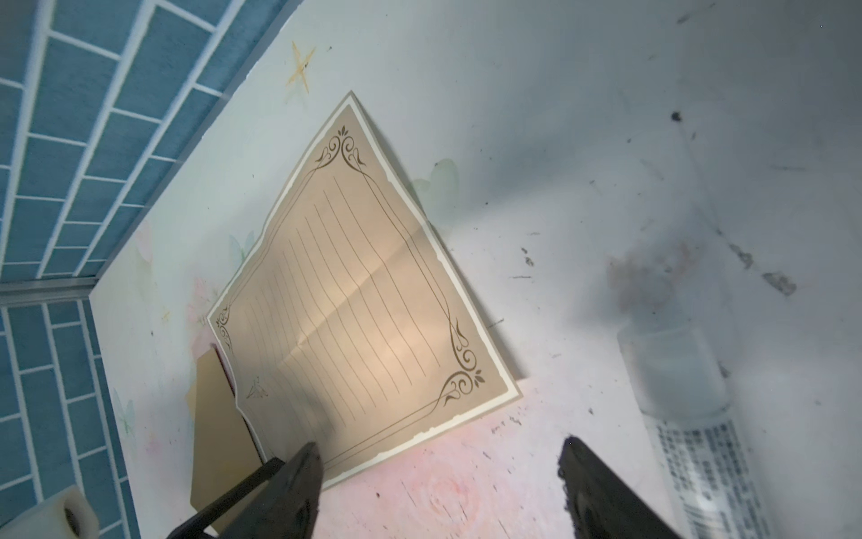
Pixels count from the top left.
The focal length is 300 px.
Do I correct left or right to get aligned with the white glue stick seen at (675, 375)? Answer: The white glue stick seen at (675, 375)? right.
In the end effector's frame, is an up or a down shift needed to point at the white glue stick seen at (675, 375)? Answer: It's up.
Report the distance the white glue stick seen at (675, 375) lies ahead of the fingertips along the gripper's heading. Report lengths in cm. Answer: 1.0cm from the fingertips.
